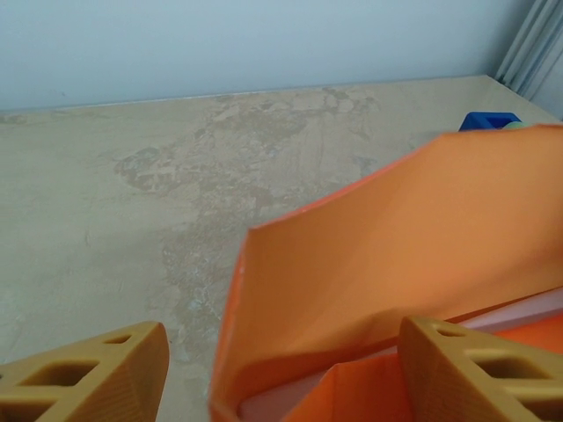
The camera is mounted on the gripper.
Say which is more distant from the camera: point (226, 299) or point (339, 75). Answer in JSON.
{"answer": "point (339, 75)"}

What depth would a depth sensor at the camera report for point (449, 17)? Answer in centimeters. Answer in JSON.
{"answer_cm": 61.4}

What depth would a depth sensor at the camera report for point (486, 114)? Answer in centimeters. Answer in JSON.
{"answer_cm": 38.7}

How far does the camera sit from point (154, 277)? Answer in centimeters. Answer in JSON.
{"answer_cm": 28.3}

